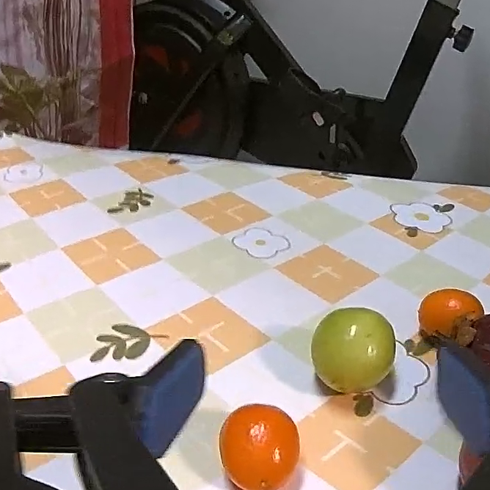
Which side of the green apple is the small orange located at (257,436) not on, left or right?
Right.
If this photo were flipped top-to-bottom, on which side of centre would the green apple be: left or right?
Right.
